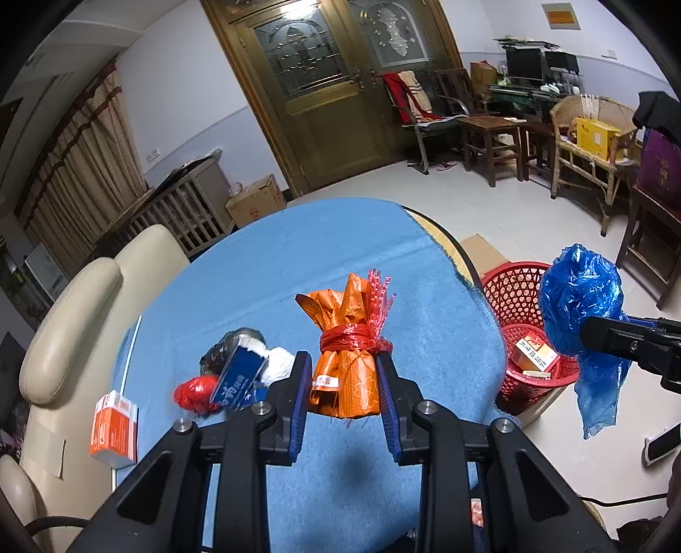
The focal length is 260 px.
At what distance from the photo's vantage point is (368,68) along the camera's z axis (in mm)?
1818

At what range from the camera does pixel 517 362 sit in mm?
366

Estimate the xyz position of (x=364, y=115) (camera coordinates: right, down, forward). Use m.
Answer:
(0.250, -1.755, 2.165)

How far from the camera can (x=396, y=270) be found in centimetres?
40.5

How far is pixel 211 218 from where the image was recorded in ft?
6.432

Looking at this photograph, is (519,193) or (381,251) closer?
(381,251)

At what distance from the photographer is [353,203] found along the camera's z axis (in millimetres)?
640

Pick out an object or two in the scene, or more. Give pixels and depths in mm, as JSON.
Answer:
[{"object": "blue-covered desk", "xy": [276, 277], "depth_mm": 516}]

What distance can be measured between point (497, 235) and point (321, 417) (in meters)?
1.395

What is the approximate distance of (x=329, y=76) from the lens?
186.2cm

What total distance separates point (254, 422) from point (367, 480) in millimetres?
208

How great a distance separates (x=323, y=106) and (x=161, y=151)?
1.740 metres

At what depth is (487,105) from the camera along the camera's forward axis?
1.874 m

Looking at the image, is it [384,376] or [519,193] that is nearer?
[384,376]

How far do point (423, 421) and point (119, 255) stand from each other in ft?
3.485

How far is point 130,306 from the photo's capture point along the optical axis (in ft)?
2.105

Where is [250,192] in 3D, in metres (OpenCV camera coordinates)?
(-0.816, -0.910, 2.178)
